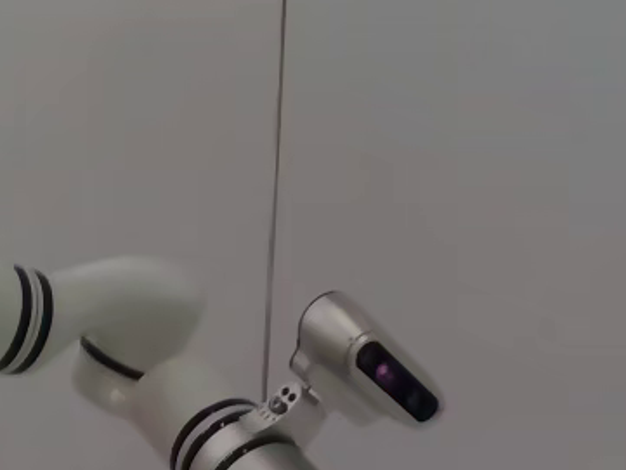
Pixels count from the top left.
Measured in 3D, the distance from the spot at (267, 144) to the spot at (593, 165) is 10.6 inches.
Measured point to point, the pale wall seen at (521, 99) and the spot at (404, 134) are 4.0 inches apart.
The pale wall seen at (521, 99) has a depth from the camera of 33.9 inches.
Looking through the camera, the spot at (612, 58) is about 34.1 inches away.
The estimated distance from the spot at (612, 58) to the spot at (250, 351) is 15.1 inches.
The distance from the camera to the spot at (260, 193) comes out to 32.6 inches.
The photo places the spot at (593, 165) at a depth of 33.9 inches.
